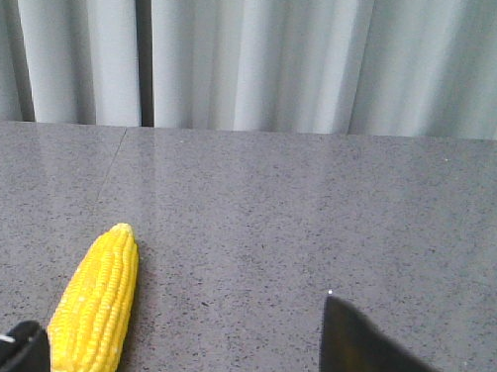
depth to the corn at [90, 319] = 32 cm
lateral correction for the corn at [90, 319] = left
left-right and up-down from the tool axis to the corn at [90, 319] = left: 6 cm, down: 10 cm
